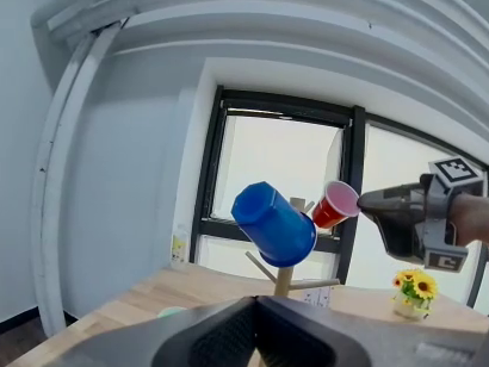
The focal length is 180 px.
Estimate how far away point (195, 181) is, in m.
0.96
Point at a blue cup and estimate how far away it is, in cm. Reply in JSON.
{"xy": [280, 230], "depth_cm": 15.5}
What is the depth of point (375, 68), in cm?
72.7
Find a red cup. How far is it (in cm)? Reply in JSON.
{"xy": [338, 203], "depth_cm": 27.9}
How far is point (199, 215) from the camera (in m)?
1.03
